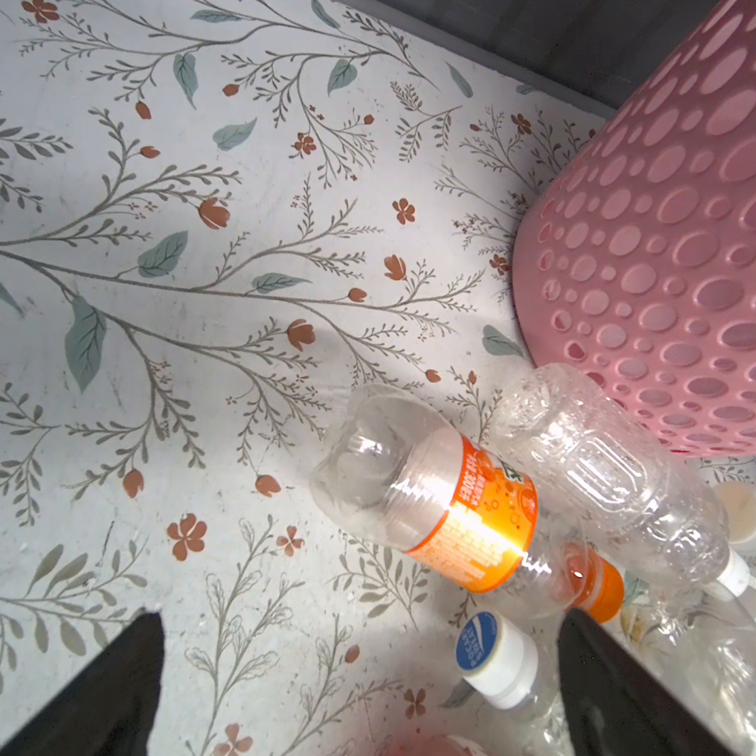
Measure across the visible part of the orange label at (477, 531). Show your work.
Actual span ≈ 5.1 cm
Edge pixels: (454, 580), (508, 467)
Span in pixels = √((508 − 454)² + (580 − 467)²) = 125 px
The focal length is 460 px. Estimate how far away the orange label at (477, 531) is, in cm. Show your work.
Distance = focal length × actual span / span in pixels = 460 × 5.1 / 125 = 18.8 cm
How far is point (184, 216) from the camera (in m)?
0.234
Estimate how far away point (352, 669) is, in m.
0.209
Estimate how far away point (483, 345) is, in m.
0.288
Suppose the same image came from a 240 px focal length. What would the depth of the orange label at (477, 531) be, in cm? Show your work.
Distance = focal length × actual span / span in pixels = 240 × 5.1 / 125 = 9.8 cm
